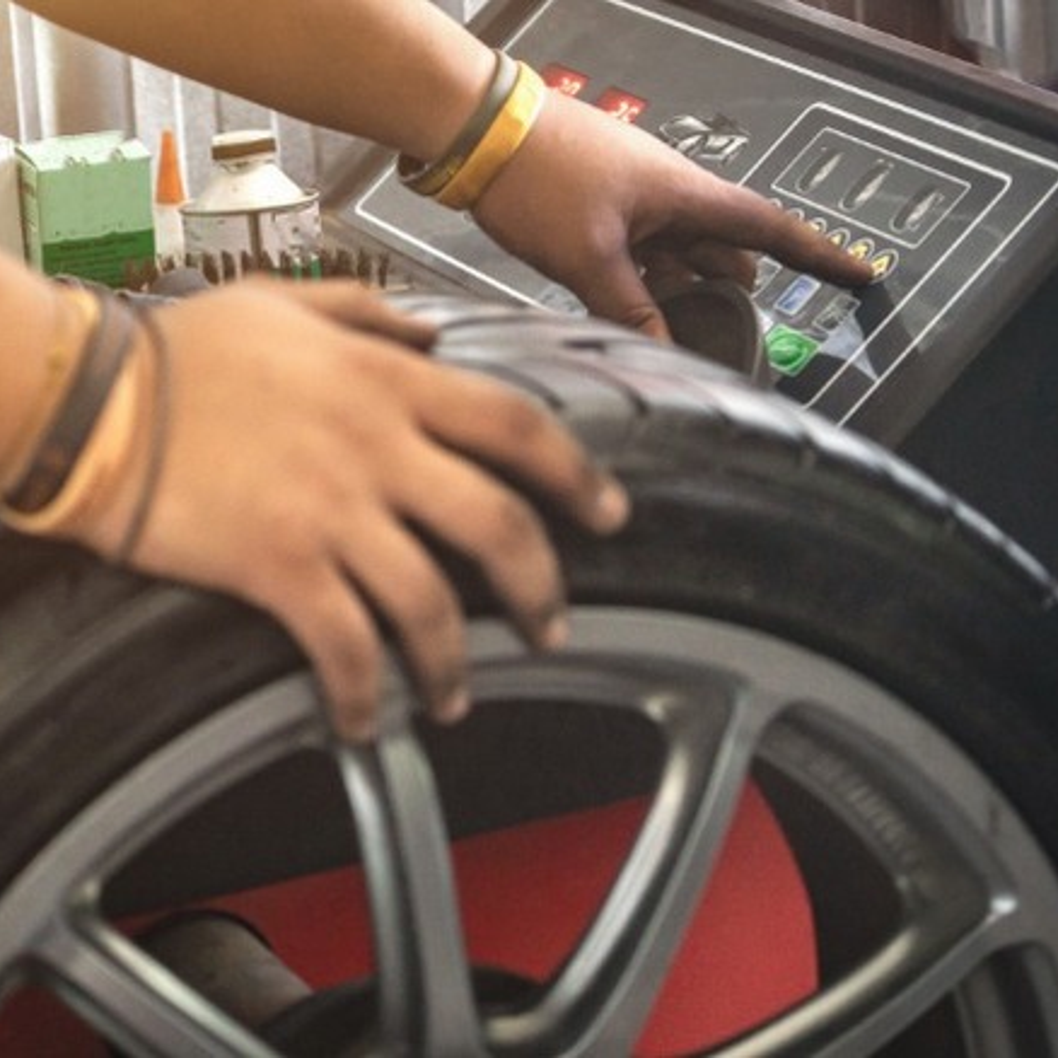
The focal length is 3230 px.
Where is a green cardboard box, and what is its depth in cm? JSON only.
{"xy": [85, 204], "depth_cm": 182.3}
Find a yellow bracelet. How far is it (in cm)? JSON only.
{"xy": [496, 141], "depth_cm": 117.1}
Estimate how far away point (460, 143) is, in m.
1.176
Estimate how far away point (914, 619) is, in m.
0.900
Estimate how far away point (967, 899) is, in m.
0.931
